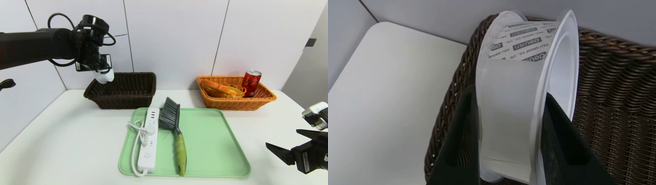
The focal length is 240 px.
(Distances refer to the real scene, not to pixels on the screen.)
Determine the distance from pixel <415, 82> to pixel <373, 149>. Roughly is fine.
Around 11 centimeters.
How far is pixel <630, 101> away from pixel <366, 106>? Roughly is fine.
Around 36 centimeters.
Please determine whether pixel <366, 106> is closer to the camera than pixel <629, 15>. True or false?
False.
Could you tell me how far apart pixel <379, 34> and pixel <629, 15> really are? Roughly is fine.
Around 36 centimeters.
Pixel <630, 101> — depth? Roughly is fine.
Around 29 centimeters.
